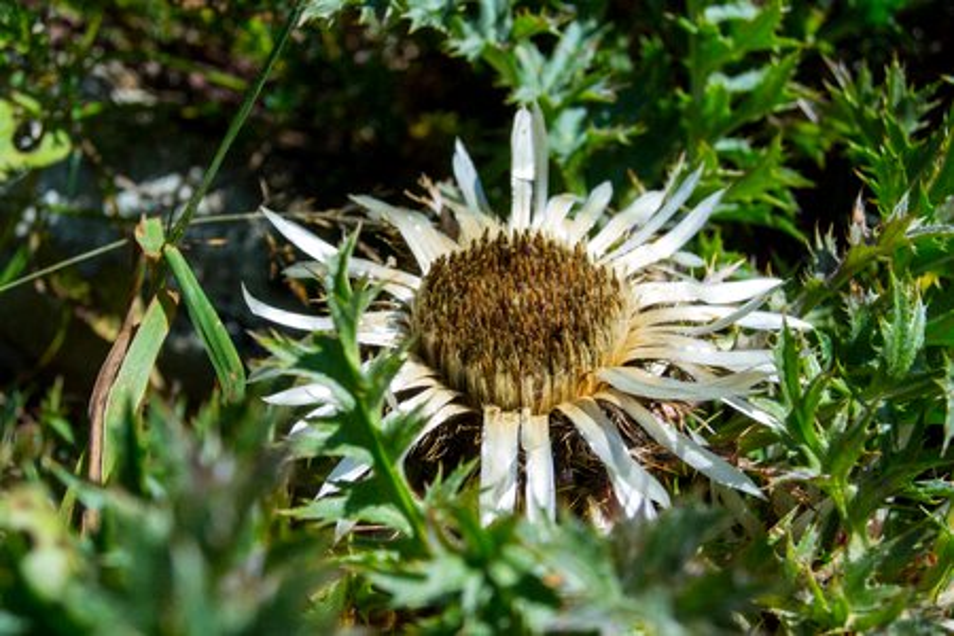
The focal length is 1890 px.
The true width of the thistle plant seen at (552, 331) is 93 millimeters.
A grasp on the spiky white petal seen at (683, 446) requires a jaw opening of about 4 millimeters.
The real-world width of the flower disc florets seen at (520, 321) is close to 37 millimeters.
